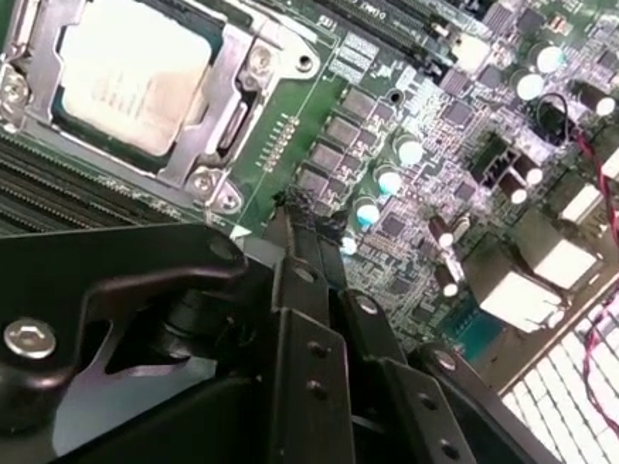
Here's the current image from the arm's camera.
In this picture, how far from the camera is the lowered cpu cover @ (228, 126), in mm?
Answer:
Close to 189 millimetres.
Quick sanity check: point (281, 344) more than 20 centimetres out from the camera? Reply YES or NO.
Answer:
NO
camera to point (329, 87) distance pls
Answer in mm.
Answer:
Maybe 190 millimetres.
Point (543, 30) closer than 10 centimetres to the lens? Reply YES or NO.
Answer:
NO
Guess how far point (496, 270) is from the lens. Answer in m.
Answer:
It's about 0.200 metres away.
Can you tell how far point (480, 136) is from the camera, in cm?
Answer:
Point (480, 136) sits about 20.0 centimetres away.
